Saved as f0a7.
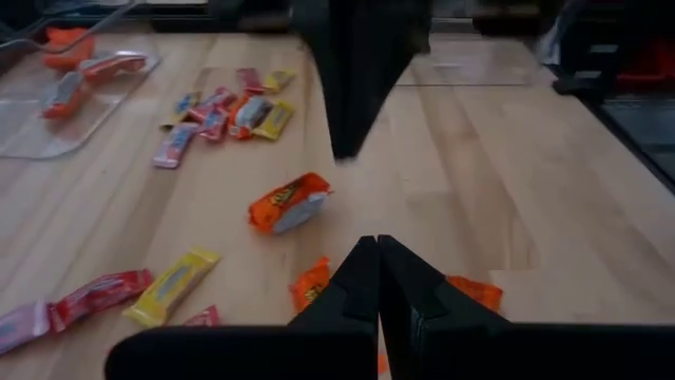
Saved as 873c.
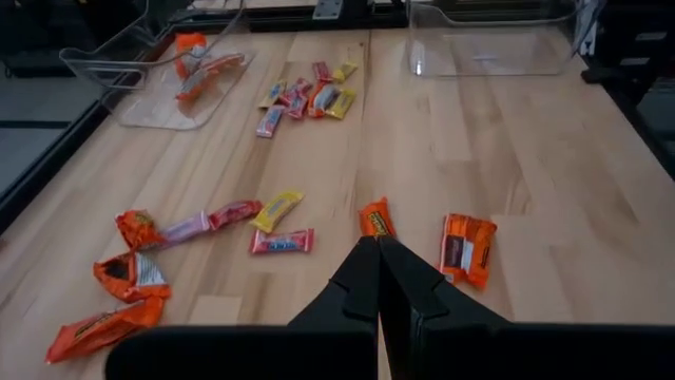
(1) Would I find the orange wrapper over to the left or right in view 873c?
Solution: right
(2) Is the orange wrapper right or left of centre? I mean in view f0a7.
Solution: right
